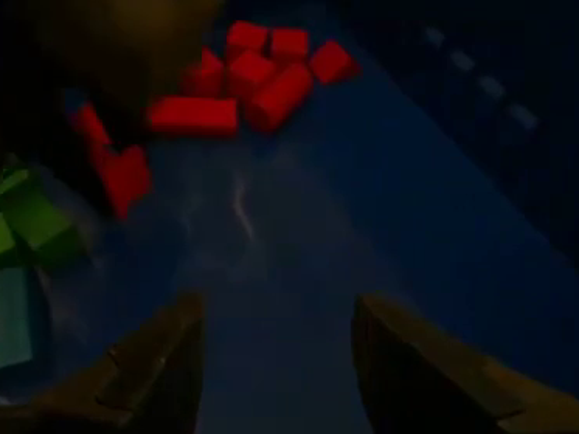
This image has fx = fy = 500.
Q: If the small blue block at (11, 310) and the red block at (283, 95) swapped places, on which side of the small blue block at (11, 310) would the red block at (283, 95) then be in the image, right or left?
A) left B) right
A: A) left
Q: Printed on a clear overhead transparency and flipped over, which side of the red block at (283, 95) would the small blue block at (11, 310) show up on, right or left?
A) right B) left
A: A) right
